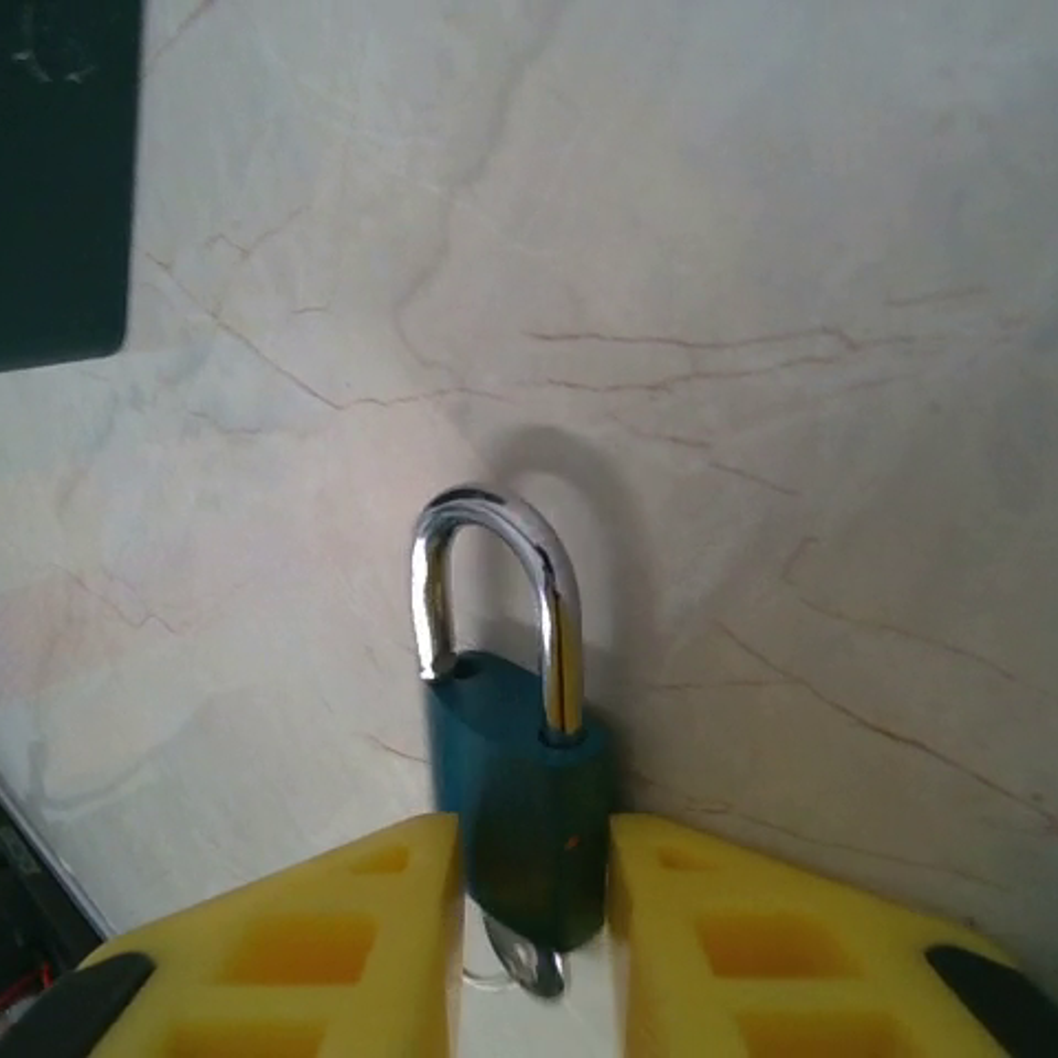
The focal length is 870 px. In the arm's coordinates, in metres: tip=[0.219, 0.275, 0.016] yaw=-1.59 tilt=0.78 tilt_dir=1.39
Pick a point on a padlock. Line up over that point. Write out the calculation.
Padlock: pixel (512, 772)
Going straight down, the gripper lands at: (532, 858)
Gap right in the image: about 0.002 m
Gap up in the image: about 0.013 m
Image right, in the arm's axes = (cos(yaw), sin(yaw)) = (cos(-1.59), sin(-1.59)) = (-0.019, -1.000)
Image up, in the arm's axes = (-sin(yaw), cos(yaw)) = (1.000, -0.019)
Move = gap right * image right + gap up * image up = 0.002 * (-0.019, -1.000) + 0.013 * (1.000, -0.019) = (0.013, -0.002) m
New position = tip + move = (0.219, 0.275) + (0.013, -0.002) = (0.232, 0.273) m
Distance to move = sqrt(0.013^2 + (-0.002)^2) = 0.013 m
Lined up to begin with (within 0.02 m)? 0.013 < 0.02, so yes
